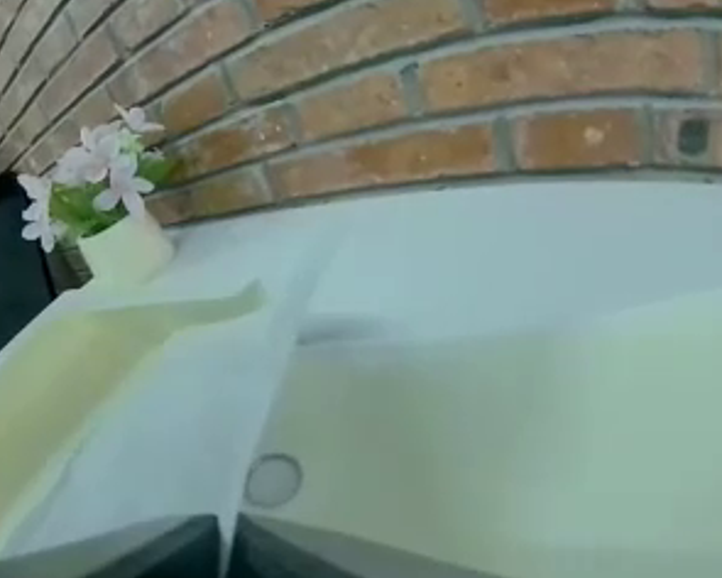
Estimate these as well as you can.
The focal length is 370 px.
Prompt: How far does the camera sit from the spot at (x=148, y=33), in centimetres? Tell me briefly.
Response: The spot at (x=148, y=33) has a depth from the camera of 33.7 centimetres.

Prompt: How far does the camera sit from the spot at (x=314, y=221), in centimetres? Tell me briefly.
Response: The spot at (x=314, y=221) has a depth from the camera of 39.8 centimetres.

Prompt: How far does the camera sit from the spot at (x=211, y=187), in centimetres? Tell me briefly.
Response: The spot at (x=211, y=187) has a depth from the camera of 45.4 centimetres.

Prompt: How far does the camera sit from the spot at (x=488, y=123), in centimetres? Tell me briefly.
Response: The spot at (x=488, y=123) has a depth from the camera of 32.6 centimetres.

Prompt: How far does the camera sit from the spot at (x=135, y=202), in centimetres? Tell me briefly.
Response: The spot at (x=135, y=202) has a depth from the camera of 34.4 centimetres.

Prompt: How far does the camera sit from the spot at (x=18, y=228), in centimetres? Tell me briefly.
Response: The spot at (x=18, y=228) has a depth from the camera of 57.6 centimetres.

